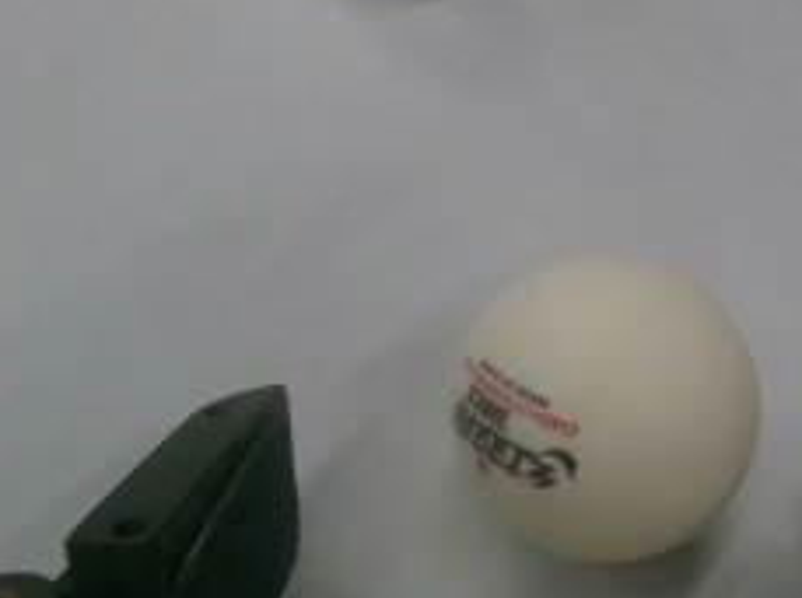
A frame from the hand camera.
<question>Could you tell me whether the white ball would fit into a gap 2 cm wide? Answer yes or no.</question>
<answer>No.</answer>
